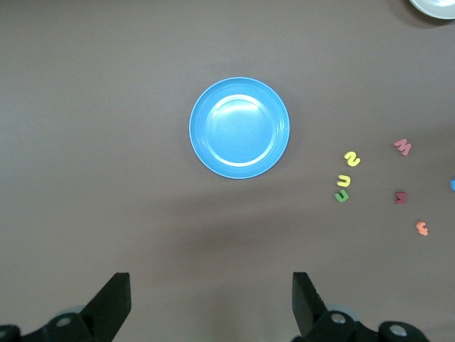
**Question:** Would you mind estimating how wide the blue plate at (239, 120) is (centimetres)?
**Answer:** I'd say 20 centimetres.

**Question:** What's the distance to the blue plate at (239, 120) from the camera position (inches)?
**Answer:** Its depth is about 22 inches.

